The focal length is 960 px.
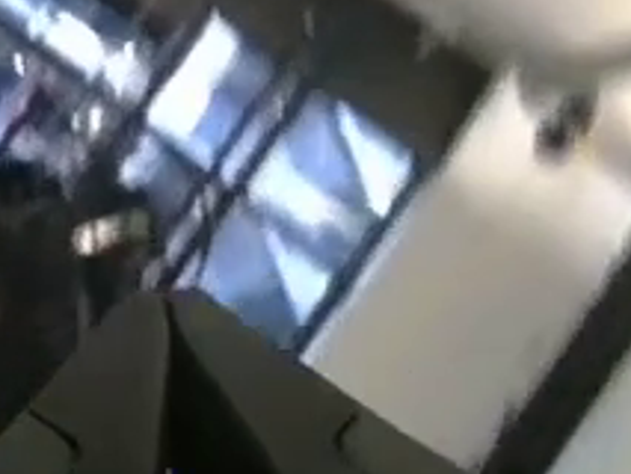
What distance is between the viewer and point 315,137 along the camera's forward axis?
4.683 meters

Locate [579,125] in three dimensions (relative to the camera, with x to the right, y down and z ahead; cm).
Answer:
(120.6, -53.9, 493.5)

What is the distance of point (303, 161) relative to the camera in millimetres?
4675

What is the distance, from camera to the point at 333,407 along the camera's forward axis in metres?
0.079

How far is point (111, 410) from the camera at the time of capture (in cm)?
7.4

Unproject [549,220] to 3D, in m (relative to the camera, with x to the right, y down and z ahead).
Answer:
(1.055, -0.089, 4.897)

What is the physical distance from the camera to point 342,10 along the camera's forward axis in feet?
15.382

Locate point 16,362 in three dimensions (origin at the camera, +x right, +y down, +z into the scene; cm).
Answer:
(-22.3, 9.6, 70.0)

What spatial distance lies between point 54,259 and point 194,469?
49.5 cm

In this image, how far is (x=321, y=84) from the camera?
4677 millimetres

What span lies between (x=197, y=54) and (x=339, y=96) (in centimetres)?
70.9

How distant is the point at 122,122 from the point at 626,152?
240.3cm

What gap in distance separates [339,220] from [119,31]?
1377mm

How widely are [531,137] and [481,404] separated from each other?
1.273 meters

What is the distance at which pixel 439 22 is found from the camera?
477.7 centimetres

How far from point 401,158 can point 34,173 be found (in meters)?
4.221

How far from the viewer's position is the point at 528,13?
4407 mm

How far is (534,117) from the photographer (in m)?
4.891
